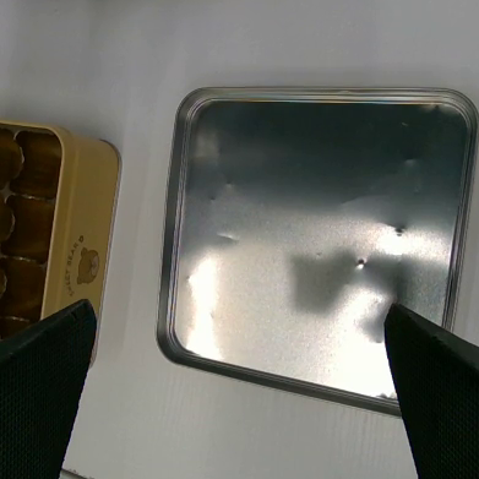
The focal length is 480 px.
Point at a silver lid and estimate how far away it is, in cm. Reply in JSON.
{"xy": [319, 232], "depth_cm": 29.7}
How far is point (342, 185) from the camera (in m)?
0.291
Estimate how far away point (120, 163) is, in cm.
35.0
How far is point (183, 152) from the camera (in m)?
0.329
